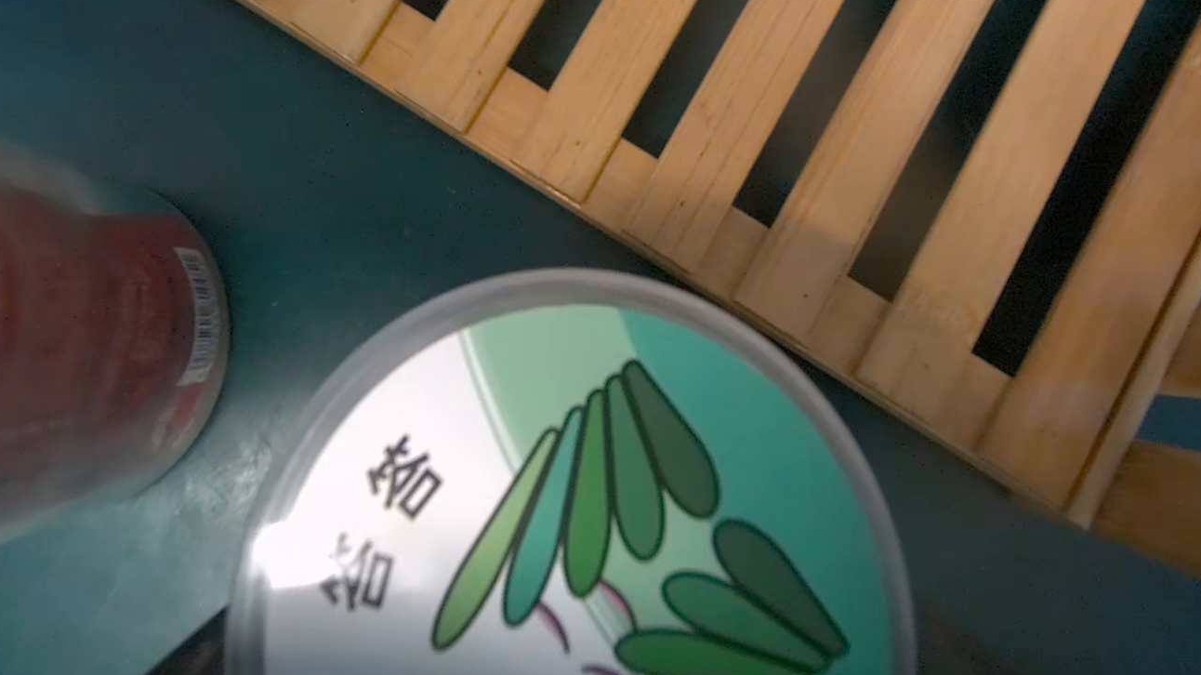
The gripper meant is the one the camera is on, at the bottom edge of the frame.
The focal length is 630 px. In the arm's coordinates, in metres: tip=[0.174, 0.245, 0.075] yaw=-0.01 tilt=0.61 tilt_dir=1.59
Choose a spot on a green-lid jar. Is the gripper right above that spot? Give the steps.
Green-lid jar: at (574, 585)
Where the gripper would land: (572, 637)
Error right in the image ~ 0.001 m
Error up in the image ~ 0.015 m
Image right, in the arm's axes = (cos(yaw), sin(yaw)) = (cos(-0.01), sin(-0.01)) = (1.000, -0.010)
Image up, in the arm's axes = (-sin(yaw), cos(yaw)) = (0.010, 1.000)
Move = error right * image right + error up * image up = 0.001 * (1.000, -0.010) + 0.015 * (0.010, 1.000) = (0.001, 0.015) m
Target = tip + move = (0.174, 0.245) + (0.001, 0.015) = (0.175, 0.260) m
Length of the move = sqrt(0.001**2 + 0.015**2) = 0.015 m
Lined up (within 0.02 m)? 0.015 < 0.02, so yes
